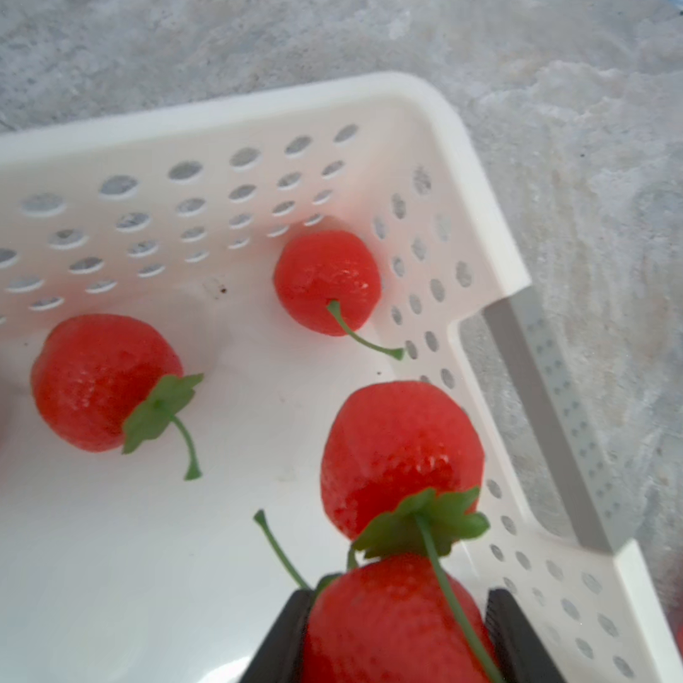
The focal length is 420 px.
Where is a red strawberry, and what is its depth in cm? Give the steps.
Position in the image: (404, 444)
Edge pixels: (321, 479), (467, 416)
Size in pixels = sqrt((467 - 321)^2 + (479 - 416)^2) = 159 px
True size: about 3.7 cm
Depth = focal length * true size / size in pixels = 420 * 3.7 / 159 = 9.8 cm
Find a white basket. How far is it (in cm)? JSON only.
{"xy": [76, 600], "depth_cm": 13.8}
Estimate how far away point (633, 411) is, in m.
0.254
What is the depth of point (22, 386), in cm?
13.9
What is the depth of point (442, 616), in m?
0.075
